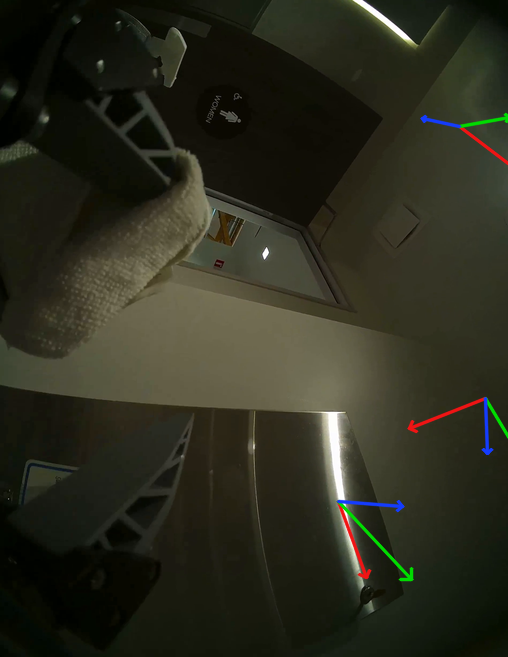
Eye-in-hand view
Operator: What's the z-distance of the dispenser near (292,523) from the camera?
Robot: Roughly 298 mm
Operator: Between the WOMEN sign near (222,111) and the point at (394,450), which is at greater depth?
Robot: The WOMEN sign near (222,111)
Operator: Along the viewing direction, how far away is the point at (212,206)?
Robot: Roughly 1777 mm
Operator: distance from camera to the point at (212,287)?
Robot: Roughly 1029 mm
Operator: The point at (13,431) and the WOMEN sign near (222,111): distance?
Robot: Roughly 1682 mm
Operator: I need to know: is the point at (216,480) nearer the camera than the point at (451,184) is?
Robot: Yes
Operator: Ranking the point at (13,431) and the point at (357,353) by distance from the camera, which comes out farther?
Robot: The point at (357,353)
